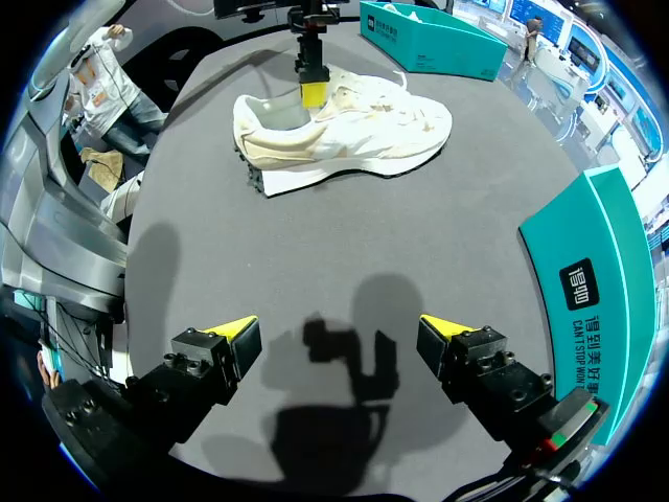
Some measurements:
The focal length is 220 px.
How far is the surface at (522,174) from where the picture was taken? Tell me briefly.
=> Roughly 27.3 centimeters.
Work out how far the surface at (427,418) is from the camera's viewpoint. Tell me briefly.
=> The depth is 16.6 centimeters.
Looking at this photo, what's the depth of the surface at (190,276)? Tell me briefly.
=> 23.5 centimeters or so.
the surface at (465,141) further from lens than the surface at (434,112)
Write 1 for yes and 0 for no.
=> 1
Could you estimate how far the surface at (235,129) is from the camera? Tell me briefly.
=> Estimated at 19.5 centimeters.
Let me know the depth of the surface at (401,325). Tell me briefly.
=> It's 20.8 centimeters away.
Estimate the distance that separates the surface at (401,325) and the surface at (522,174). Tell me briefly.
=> Estimated: 32.9 centimeters.
